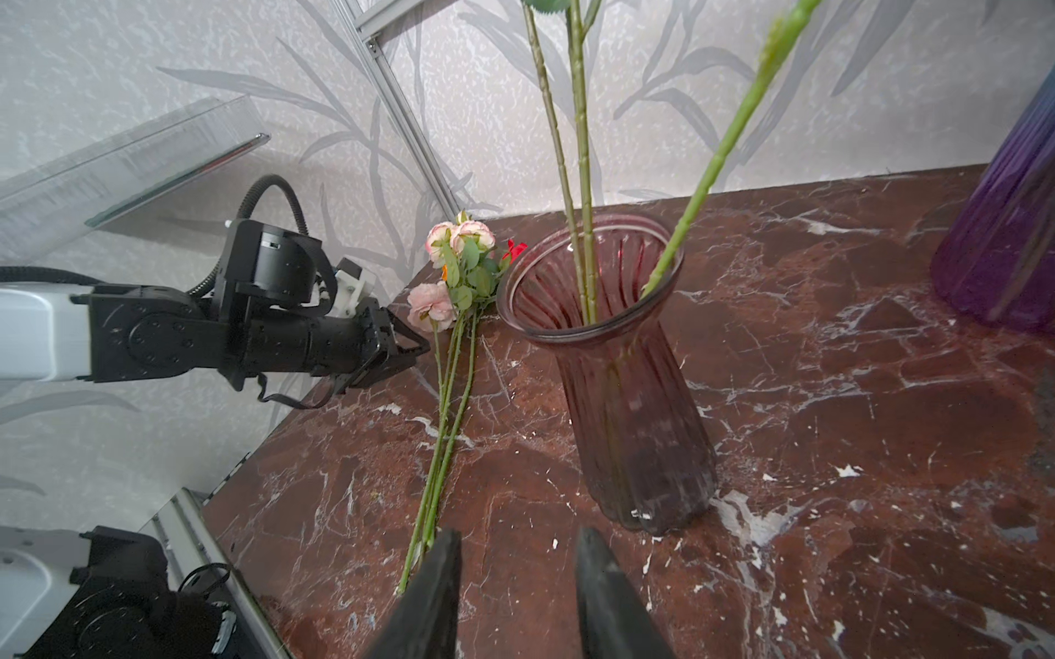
> Suppose a calibration error shifted a marker from the small pink flower at x=430, y=298 to the vase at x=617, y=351. In which direction is the shift, left or right?
(A) right
(B) left
(A)
> Would a student be correct in claiming the camera is closer to the vase than to the small pink flower at x=430, y=298?
(A) no
(B) yes
(B)
> If a cord tied at the lens exactly reached the vase, would it be too short for the small pink flower at x=430, y=298?
(A) no
(B) yes
(B)
> If a cloth is pulled across the picture starting from the left edge, which gets covered first: the vase or the small pink flower at x=430, y=298?
(A) the small pink flower
(B) the vase
(A)
